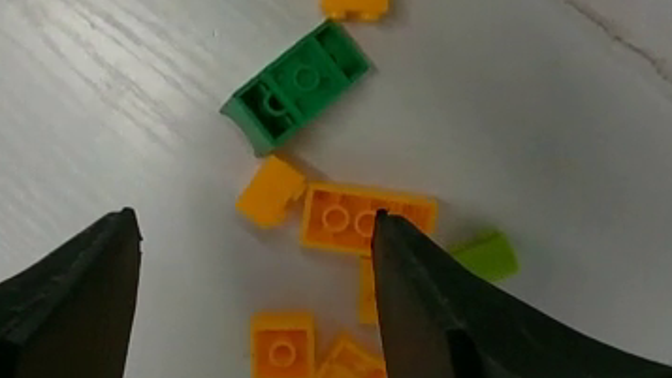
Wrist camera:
Sliding the green brick seen at x=488, y=254 over to the orange brick seen at x=283, y=335 would move it in the image in this vertical direction: down.
Going from the orange lego seen at x=341, y=213 to the green lego seen at x=324, y=63 in camera left/right, up/down and forward/back terms: 0.5 centimeters left, 3.6 centimeters up and 0.8 centimeters back.
compared to the green brick seen at x=488, y=254, the orange lego seen at x=341, y=213 is more to the left in this shot.
